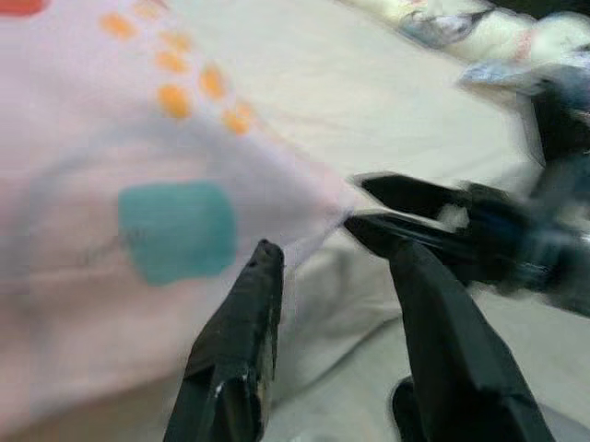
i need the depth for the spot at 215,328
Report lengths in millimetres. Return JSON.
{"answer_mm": 73}
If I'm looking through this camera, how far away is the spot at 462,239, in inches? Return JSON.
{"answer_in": 8.4}
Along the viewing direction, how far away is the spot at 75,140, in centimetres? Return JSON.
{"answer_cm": 12.4}
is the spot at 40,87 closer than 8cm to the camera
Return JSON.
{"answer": false}
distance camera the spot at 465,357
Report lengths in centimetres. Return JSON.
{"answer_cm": 6.5}
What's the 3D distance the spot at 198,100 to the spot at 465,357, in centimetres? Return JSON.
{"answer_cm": 13.4}
